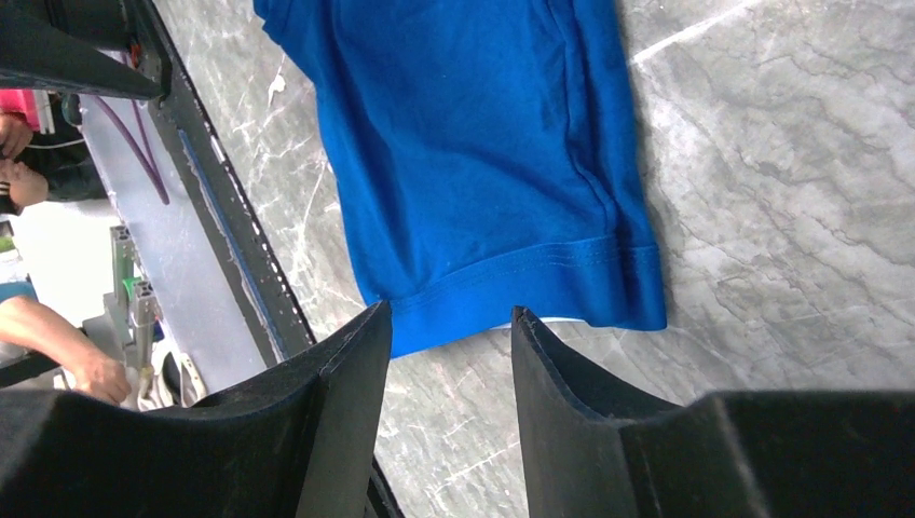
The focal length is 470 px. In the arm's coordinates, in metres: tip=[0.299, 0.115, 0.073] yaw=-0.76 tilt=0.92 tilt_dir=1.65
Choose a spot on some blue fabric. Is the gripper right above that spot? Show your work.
Blue fabric: pixel (478, 118)
Going straight down, the gripper lands at: (544, 275)
Gap right in the picture ≈ -0.037 m
Gap up in the picture ≈ 0.058 m
Picture right, in the arm's axes = (cos(yaw), sin(yaw)) = (cos(-0.76), sin(-0.76)) = (0.725, -0.689)
Picture up, in the arm's axes = (-sin(yaw), cos(yaw)) = (0.689, 0.725)
Move = gap right · picture right + gap up · picture up = -0.037 · (0.725, -0.689) + 0.058 · (0.689, 0.725) = (0.013, 0.068) m
New position = tip + move = (0.299, 0.115) + (0.013, 0.068) = (0.312, 0.183) m
Distance to move = √(0.013² + 0.068²) = 0.069 m
Lined up (within 0.02 m)? 0.069 ≥ 0.02, so no
